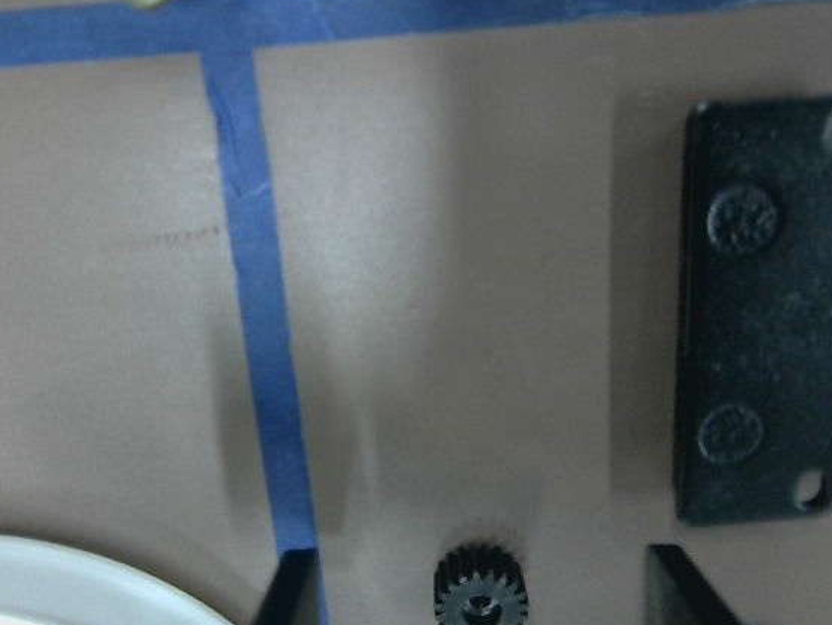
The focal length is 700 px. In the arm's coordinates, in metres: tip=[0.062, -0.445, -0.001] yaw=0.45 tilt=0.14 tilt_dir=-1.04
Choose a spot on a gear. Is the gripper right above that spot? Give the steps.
Gear: pixel (482, 607)
Spot straight below the gripper: (479, 575)
Error right in the image ≈ 0.000 m
Error up in the image ≈ -0.009 m
Image right, in the arm's axes = (cos(yaw), sin(yaw)) = (cos(0.45), sin(0.45)) = (0.900, 0.435)
Image up, in the arm's axes = (-sin(yaw), cos(yaw)) = (-0.435, 0.900)
Move = error right × image right + error up × image up = 0.000 × (0.900, 0.435) + (-0.009) × (-0.435, 0.900) = (0.004, -0.008) m
Goal = tip + move = (0.062, -0.445) + (0.004, -0.008) = (0.066, -0.453) m
Length of the move = √(0.004² + (-0.008)²) = 0.009 m
Lined up (within 0.02 m)? 0.009 < 0.02, so yes
